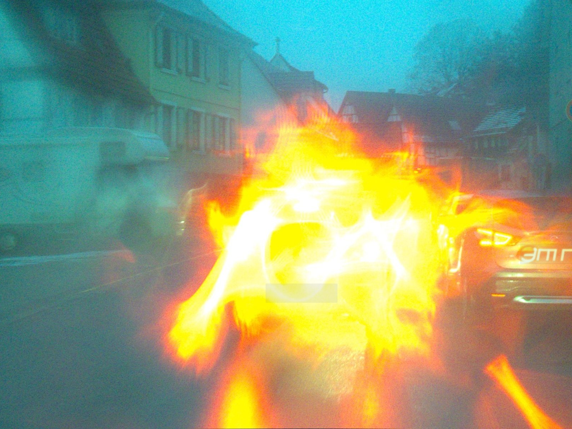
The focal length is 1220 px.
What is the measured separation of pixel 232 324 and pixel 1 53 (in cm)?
2576

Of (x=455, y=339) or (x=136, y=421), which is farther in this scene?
(x=455, y=339)

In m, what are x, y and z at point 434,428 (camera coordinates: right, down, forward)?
(0.98, 1.40, 8.06)

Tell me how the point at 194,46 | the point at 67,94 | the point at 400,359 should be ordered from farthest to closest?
the point at 194,46, the point at 67,94, the point at 400,359

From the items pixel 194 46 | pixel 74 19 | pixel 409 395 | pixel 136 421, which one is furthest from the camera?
pixel 194 46

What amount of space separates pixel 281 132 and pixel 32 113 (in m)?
34.4

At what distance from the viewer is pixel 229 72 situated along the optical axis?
4931 centimetres

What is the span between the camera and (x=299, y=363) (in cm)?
1166

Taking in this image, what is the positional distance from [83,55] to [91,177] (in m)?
9.56

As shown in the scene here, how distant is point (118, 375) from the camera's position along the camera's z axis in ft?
33.1

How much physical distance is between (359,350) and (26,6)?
26.9 meters

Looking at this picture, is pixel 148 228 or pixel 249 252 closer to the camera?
pixel 249 252

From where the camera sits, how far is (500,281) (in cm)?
1314

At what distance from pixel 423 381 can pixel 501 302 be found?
3.39 m

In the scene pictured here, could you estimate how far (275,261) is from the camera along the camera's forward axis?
1186 cm

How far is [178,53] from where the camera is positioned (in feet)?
148

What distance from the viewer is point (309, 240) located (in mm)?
11844

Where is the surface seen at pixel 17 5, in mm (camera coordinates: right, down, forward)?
(-7793, -6036, 35581)

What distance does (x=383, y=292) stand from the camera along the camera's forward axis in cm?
1180

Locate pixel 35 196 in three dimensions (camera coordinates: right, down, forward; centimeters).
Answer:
(-604, -43, 2958)

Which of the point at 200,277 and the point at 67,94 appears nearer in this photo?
the point at 200,277

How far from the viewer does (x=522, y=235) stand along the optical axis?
13.2 meters

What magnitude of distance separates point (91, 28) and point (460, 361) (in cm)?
2985
